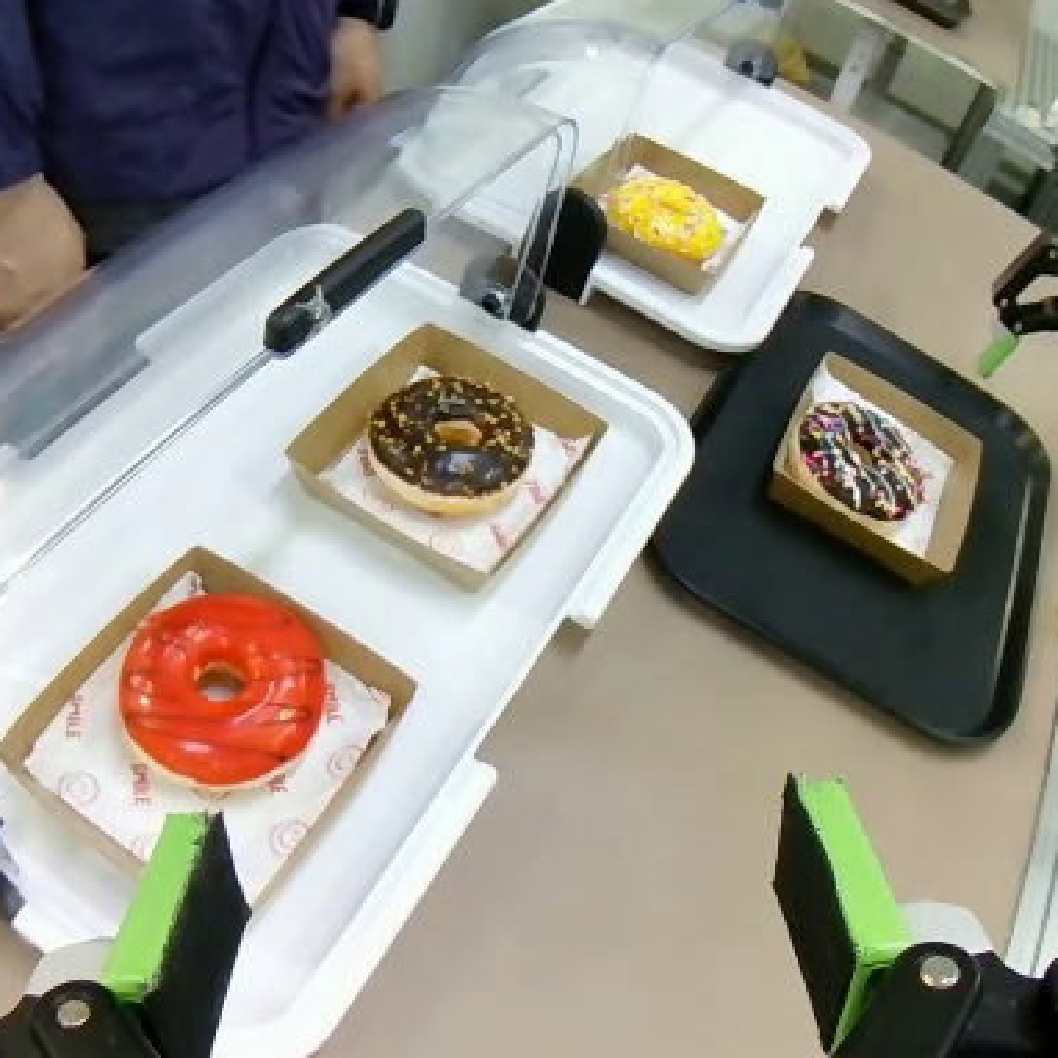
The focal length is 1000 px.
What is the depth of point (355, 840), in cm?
42.8
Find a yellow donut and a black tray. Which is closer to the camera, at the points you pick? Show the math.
Yellow donut: pixel (657, 211), depth ~ 74.1 cm
Black tray: pixel (934, 655), depth ~ 56.9 cm
Depths: 56.9 < 74.1
Closer: black tray
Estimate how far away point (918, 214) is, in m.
0.92
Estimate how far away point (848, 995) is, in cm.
9.7
